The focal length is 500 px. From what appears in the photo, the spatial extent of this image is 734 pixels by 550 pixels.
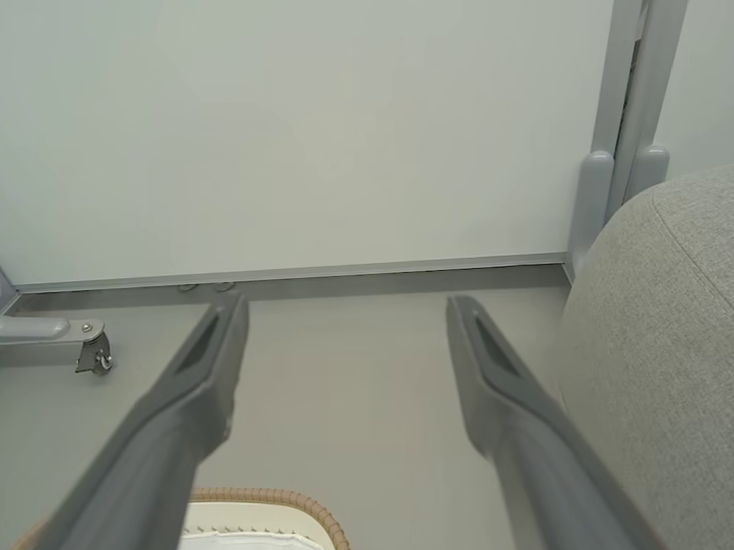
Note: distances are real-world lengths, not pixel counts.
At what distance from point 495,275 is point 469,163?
241 millimetres

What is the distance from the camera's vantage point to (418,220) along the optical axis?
734mm

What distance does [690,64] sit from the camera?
599 millimetres

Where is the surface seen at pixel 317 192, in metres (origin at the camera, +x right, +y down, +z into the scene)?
(-0.072, -0.118, 0.709)

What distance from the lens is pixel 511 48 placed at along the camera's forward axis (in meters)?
0.591

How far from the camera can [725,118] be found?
63.6cm

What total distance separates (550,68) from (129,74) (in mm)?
522

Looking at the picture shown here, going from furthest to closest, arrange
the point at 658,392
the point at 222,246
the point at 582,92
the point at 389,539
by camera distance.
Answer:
the point at 222,246, the point at 582,92, the point at 389,539, the point at 658,392

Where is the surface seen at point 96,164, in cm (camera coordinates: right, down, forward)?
(-39.1, -15.9, 68.8)

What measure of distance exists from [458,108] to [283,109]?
22.2 centimetres

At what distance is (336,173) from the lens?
0.691 meters

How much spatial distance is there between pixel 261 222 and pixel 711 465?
1.986 feet

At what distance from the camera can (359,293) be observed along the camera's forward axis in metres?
0.848

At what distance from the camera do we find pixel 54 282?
32.40 inches

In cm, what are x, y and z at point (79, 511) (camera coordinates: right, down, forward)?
(-3.6, 3.0, 6.0)

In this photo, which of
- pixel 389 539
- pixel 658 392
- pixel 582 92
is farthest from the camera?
pixel 582 92

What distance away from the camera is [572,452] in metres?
0.075

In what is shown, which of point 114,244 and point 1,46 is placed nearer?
point 1,46

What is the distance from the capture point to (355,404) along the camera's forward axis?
2.195ft

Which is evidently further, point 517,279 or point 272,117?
point 517,279

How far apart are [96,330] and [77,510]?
30.23 inches

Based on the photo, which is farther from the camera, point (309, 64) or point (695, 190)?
point (309, 64)

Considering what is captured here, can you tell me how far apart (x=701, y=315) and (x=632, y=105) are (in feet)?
1.352
